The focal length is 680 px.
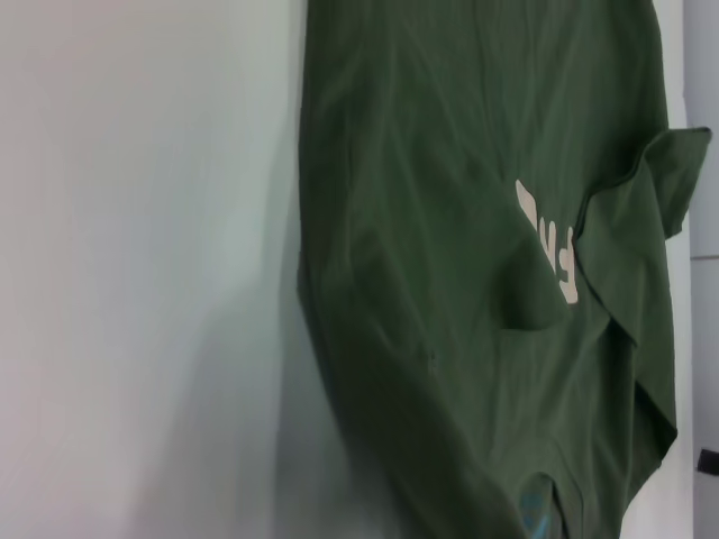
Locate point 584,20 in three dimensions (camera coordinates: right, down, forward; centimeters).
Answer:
(15.0, -16.4, 44.6)

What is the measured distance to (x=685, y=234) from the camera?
2.696 feet

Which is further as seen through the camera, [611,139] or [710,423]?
[710,423]

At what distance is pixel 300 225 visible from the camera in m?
0.196

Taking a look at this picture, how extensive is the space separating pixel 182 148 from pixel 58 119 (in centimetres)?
3.1

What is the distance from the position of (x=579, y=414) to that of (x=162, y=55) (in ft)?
1.086

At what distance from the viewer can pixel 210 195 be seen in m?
0.168

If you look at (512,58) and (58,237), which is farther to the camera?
(512,58)

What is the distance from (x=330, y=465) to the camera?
20.4 cm

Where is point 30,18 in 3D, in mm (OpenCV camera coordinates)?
(-61, -48, 131)

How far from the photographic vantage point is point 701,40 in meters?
0.875

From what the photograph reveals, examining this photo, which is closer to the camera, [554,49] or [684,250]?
[554,49]

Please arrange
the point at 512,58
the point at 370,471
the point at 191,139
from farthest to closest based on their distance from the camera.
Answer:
1. the point at 512,58
2. the point at 370,471
3. the point at 191,139

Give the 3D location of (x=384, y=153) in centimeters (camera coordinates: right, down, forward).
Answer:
(1.1, -3.9, 21.9)

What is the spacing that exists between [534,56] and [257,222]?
0.792 ft

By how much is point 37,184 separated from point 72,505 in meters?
0.062

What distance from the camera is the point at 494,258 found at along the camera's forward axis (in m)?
0.286

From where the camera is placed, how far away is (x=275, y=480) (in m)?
0.183

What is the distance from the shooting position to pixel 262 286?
0.596ft

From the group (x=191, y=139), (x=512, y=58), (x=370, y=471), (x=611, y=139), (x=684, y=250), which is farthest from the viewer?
(x=684, y=250)

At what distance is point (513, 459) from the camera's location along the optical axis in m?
0.316

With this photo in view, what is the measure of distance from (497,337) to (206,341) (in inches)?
6.63

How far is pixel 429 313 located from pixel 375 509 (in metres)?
0.069
